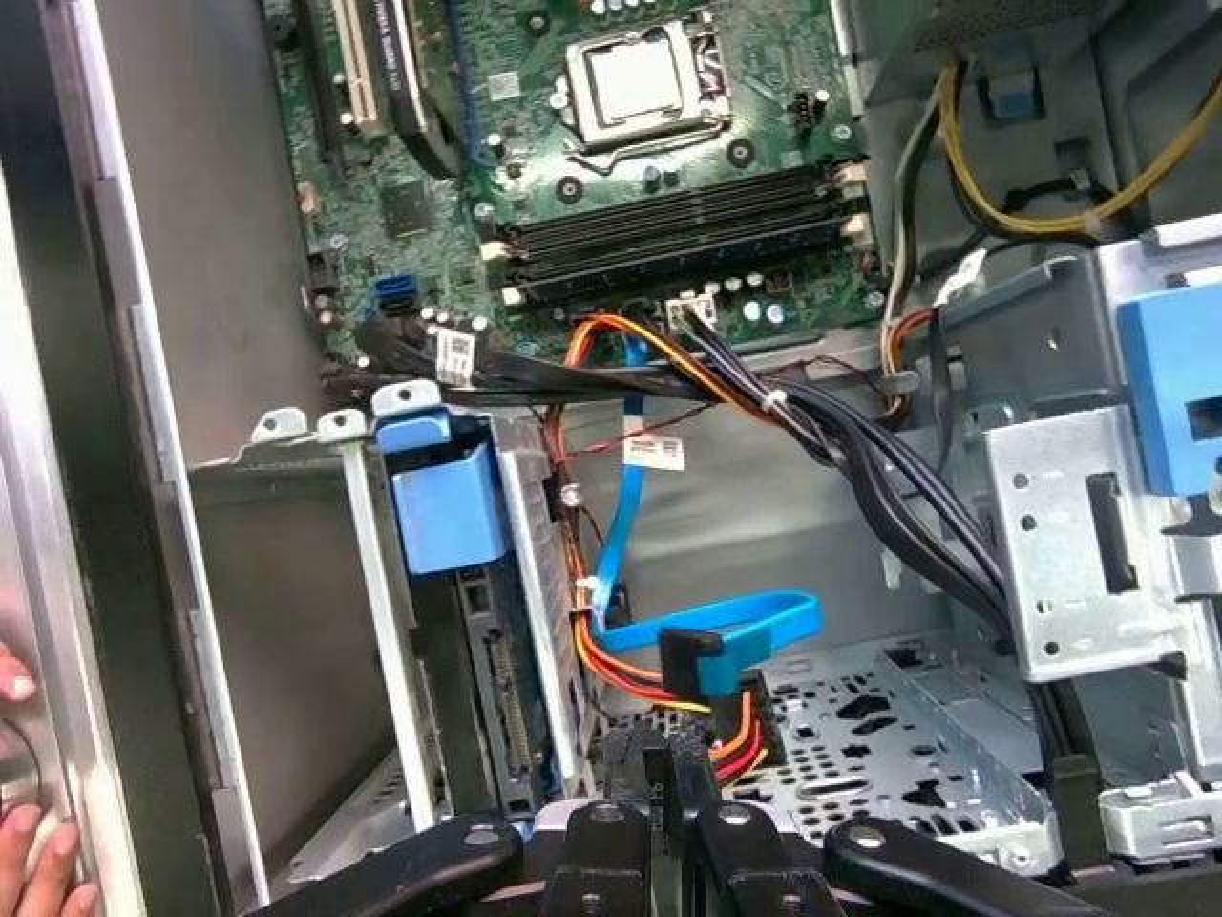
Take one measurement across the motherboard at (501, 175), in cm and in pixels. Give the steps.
Physical size ≈ 24.3 cm
Edge pixels: (296, 181), (862, 165)
Size in pixels = √((862 - 296)² + (181 - 165)²) = 566 px
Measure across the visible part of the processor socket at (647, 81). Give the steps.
Physical size ≈ 7.1 cm
Edge pixels: (558, 100), (723, 66)
Size in pixels = √((723 - 558)² + (100 - 66)²) = 168 px
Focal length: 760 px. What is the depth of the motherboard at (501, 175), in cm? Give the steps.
Distance = focal length · physical size / size in pixels = 760 · 24.3 / 566 = 32.6 cm
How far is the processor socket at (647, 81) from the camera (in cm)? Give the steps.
Distance = focal length · physical size / size in pixels = 760 · 7.1 / 168 = 32.1 cm
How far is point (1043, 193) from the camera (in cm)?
32.2
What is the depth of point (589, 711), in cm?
24.7
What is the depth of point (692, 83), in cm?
31.8
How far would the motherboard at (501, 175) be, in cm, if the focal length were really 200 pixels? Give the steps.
Distance = focal length · physical size / size in pixels = 200 · 24.3 / 566 = 8.6 cm
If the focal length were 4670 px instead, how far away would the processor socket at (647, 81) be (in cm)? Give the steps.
Distance = focal length · physical size / size in pixels = 4670 · 7.1 / 168 = 197.4 cm
